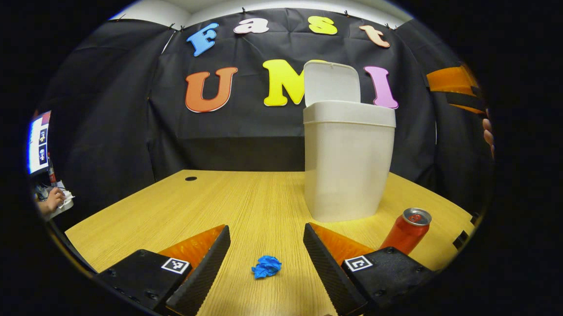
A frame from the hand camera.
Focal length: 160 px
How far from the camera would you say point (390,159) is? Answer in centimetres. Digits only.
27.5

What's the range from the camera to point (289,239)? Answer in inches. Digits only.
9.6

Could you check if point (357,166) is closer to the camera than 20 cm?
no

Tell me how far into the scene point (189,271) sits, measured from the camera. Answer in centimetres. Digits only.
5.4

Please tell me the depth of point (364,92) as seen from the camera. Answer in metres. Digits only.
0.699

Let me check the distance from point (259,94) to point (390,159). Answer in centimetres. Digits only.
59.6

